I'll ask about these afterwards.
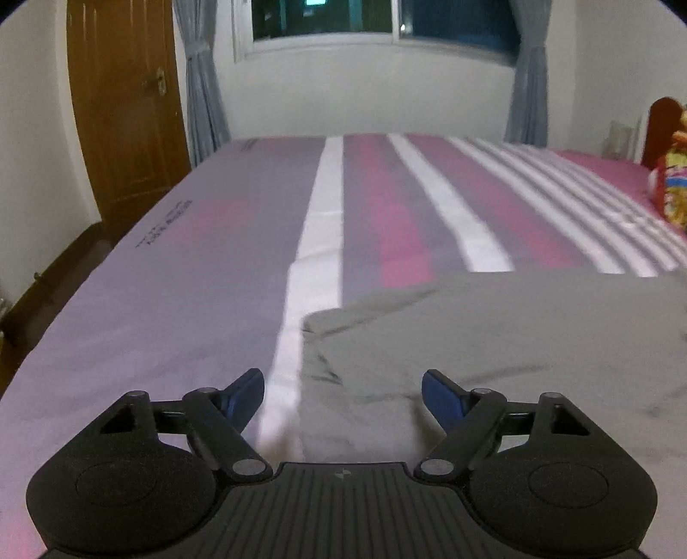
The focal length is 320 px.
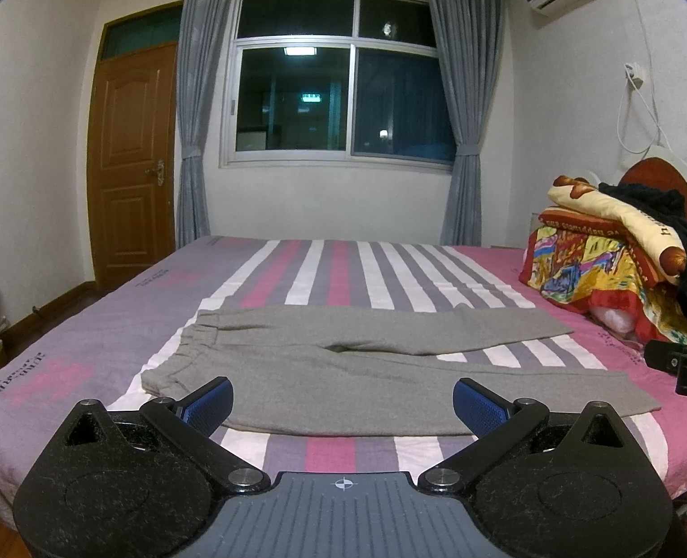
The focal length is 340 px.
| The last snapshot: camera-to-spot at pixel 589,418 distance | 0.07m |
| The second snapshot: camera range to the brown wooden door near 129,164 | 2.08m |
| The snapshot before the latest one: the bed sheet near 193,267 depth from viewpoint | 0.36m |
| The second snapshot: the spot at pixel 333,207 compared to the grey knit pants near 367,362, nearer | the grey knit pants near 367,362 |
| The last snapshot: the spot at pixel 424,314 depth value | 0.77m |
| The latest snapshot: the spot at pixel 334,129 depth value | 2.22m |
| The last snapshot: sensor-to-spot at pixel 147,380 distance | 0.43m |
